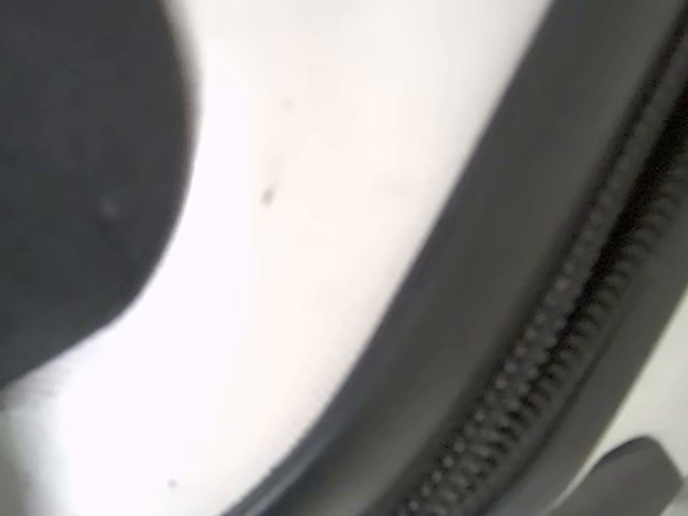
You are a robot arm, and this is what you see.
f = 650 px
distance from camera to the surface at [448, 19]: 2.4 inches.
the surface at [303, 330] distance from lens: 2.4 inches.
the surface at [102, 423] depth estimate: 2.5 inches.
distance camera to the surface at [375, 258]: 2.5 inches.
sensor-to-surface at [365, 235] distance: 2.4 inches.
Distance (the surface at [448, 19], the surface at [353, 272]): 0.8 inches.
